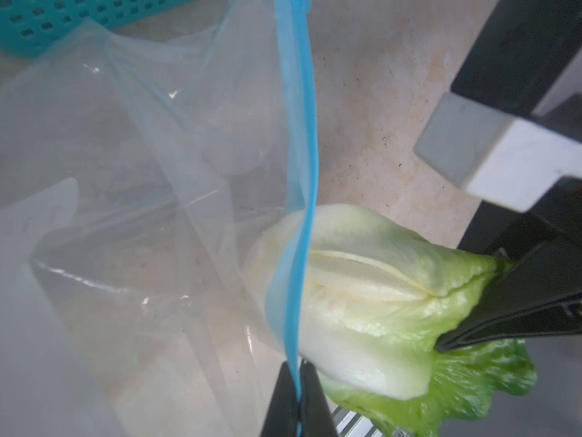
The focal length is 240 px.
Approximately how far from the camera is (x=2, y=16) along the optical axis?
143 millimetres

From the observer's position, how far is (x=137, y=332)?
17.7 centimetres

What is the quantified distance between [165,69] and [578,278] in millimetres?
264

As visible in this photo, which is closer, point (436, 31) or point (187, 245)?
point (187, 245)

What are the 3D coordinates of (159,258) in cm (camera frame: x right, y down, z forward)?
(-10.1, 2.9, 18.7)

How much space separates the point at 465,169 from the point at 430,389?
13.1cm

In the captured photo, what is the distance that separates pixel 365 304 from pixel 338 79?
0.791 feet

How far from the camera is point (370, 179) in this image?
282 mm

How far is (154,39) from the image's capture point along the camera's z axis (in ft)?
0.630

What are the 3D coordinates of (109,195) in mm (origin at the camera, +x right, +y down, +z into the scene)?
(-130, -15, 175)

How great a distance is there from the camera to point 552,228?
101 millimetres

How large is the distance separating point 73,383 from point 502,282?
0.259 m

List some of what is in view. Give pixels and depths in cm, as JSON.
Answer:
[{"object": "zipper bag", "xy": [115, 212], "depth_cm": 17.6}, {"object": "cabbage", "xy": [367, 295], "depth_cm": 9.8}]

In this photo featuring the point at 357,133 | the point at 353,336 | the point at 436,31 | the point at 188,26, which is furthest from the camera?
the point at 436,31

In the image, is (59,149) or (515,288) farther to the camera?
(59,149)

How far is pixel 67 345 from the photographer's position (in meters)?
0.159

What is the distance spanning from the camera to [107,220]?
0.571 ft

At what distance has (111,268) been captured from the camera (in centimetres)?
17.3
